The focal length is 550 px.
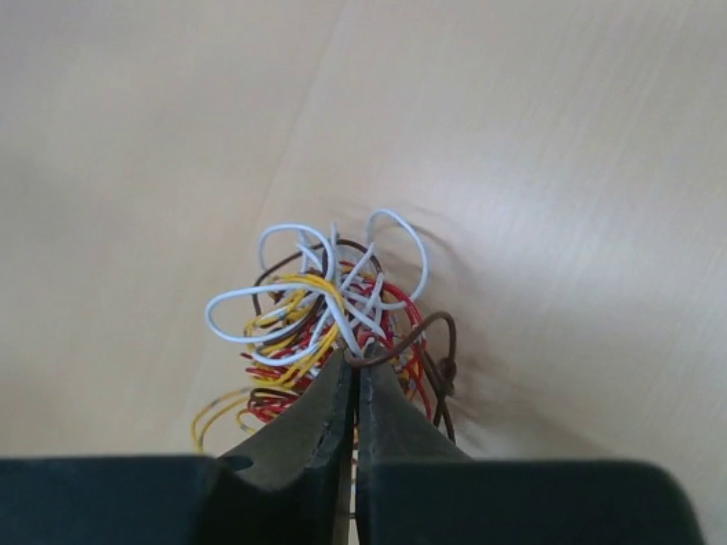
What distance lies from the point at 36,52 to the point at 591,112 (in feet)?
1.254

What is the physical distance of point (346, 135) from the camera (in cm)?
23.1

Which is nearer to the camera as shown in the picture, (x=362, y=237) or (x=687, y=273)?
(x=687, y=273)

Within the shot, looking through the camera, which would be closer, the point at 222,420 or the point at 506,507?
the point at 506,507

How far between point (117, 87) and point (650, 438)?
328 millimetres

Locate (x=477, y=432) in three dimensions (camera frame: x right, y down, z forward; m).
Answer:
(0.039, 0.055, 0.184)

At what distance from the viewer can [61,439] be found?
31.5 centimetres

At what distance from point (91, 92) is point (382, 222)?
23.5 centimetres

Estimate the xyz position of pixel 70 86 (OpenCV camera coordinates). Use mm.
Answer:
(-188, -120, 357)

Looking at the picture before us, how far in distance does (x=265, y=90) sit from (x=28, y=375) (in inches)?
9.34

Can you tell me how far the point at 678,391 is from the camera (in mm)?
153

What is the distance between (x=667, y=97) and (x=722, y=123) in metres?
0.018

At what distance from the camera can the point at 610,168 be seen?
0.564 ft

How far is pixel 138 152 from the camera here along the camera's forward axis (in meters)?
0.308

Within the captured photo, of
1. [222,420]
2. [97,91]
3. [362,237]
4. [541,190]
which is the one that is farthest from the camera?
[97,91]

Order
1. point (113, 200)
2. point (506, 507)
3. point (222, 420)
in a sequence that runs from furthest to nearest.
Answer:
point (113, 200) > point (222, 420) > point (506, 507)

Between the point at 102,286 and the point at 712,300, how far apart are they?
0.295m

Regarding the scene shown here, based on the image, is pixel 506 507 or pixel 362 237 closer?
pixel 506 507

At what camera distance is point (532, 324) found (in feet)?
0.586

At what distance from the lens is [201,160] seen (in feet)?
0.912

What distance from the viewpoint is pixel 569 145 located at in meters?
0.180

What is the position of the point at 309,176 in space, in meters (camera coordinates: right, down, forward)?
(-0.023, -0.041, 0.239)

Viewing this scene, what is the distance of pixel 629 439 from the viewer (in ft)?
0.519
